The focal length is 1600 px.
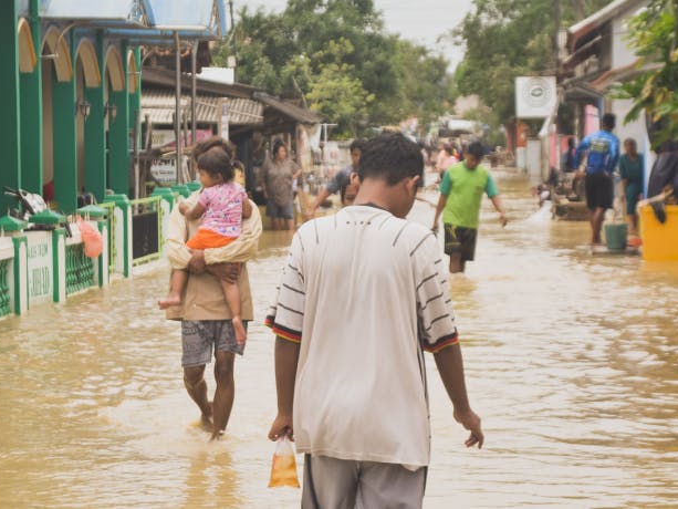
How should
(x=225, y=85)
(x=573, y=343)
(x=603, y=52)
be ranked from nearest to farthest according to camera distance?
(x=573, y=343) → (x=225, y=85) → (x=603, y=52)

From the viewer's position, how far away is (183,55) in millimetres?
29869

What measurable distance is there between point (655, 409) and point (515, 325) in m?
4.46

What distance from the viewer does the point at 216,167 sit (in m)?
9.07

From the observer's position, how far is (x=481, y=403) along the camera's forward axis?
411 inches

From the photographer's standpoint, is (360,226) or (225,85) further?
(225,85)

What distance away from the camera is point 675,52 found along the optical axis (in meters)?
12.5

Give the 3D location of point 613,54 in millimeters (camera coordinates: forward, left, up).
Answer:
(41493, -7099, 5167)

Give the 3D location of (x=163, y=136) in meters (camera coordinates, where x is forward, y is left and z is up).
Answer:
(35.75, 3.93, 2.63)

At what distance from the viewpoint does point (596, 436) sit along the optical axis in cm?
925

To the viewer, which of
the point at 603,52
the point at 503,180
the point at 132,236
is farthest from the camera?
the point at 503,180

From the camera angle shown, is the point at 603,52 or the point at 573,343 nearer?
the point at 573,343

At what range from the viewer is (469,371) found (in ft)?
38.9

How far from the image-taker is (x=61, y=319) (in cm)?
1507

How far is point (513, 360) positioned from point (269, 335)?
2.53 meters

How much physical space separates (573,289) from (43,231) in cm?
590

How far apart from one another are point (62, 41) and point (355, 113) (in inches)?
1680

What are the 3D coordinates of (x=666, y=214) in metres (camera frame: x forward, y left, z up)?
(20.91, -4.27, 0.53)

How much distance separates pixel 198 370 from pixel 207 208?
92cm

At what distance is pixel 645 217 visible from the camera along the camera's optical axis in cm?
2108

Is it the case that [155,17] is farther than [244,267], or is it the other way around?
[155,17]

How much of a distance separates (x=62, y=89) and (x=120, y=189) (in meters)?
4.86

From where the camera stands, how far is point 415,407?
4.99m
